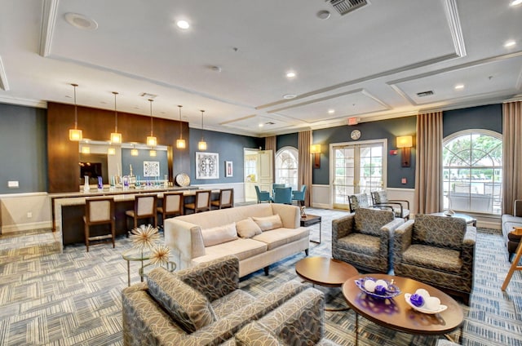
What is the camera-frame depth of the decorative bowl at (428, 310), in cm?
177.3
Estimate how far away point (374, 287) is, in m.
2.00
